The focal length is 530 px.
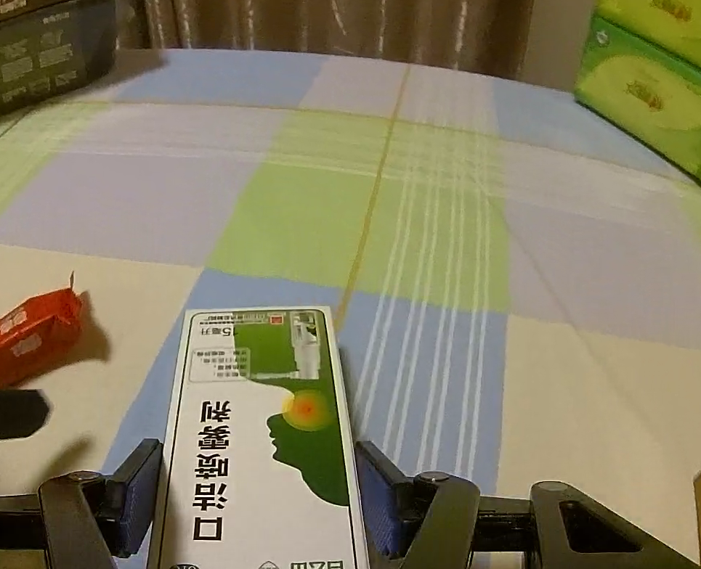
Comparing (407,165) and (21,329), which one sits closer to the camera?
(21,329)

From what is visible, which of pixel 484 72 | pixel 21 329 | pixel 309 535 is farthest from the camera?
pixel 484 72

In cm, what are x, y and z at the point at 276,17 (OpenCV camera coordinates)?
(-15.6, -64.9, 120.5)

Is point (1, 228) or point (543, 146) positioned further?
point (543, 146)

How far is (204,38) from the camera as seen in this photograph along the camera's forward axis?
1211 millimetres

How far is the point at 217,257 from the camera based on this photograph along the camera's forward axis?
10.25 inches

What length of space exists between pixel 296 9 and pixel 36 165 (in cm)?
107.2

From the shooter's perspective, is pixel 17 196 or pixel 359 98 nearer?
pixel 17 196

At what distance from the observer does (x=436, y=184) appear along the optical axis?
31.7cm

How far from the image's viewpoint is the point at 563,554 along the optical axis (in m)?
0.067

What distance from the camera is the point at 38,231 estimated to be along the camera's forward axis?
0.879 ft

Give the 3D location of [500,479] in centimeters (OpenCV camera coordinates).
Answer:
(5.8, 7.0, 18.8)

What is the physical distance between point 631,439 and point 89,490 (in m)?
0.207

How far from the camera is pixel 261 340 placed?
15.7 centimetres

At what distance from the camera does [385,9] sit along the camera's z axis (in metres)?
1.165

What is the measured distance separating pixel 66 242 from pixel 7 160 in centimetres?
12.1

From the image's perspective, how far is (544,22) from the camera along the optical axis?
39.90 inches

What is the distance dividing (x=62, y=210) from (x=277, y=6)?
1.098 meters

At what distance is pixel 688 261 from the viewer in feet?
0.951

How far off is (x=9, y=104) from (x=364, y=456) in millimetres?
408

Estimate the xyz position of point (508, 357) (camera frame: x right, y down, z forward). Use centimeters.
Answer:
(6.9, 3.0, 23.0)

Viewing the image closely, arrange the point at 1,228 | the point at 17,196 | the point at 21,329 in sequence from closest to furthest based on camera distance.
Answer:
1. the point at 21,329
2. the point at 1,228
3. the point at 17,196

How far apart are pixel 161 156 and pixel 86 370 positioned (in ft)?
0.543
